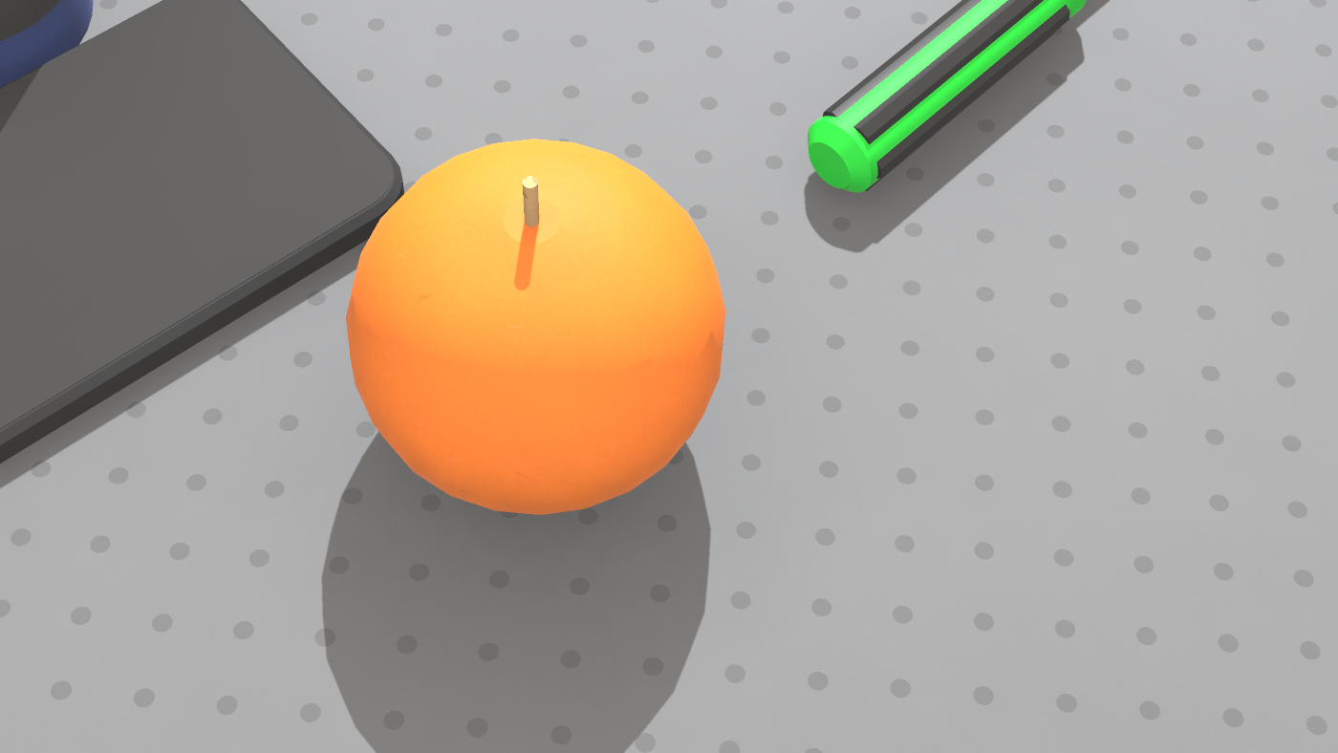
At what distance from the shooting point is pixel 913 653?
378 millimetres

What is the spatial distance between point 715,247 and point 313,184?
80 millimetres

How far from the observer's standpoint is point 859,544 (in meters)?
0.390

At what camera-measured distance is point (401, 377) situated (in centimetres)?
35.3

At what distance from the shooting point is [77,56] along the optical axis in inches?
17.30

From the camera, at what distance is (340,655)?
37.5cm

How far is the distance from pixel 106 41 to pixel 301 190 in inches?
2.30

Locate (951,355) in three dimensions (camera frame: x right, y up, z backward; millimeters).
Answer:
(55, 4, -413)

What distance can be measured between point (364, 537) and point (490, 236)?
0.228ft

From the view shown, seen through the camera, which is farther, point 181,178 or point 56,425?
point 181,178

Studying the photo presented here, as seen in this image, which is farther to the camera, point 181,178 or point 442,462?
point 181,178

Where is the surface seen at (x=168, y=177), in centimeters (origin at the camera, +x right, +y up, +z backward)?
(-9.9, 3.9, -42.3)

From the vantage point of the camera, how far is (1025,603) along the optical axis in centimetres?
38.4

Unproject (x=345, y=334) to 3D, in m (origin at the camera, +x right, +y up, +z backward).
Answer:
(-0.063, 0.008, -0.413)

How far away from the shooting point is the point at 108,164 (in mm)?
424

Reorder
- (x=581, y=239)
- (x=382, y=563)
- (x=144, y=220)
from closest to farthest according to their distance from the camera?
(x=581, y=239)
(x=382, y=563)
(x=144, y=220)

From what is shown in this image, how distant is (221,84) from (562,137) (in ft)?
0.231

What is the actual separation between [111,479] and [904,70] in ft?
0.573

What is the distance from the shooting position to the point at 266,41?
0.443 metres

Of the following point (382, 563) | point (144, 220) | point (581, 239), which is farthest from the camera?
point (144, 220)

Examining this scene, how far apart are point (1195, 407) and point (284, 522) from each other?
0.567 feet

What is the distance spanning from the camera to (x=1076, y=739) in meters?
0.369
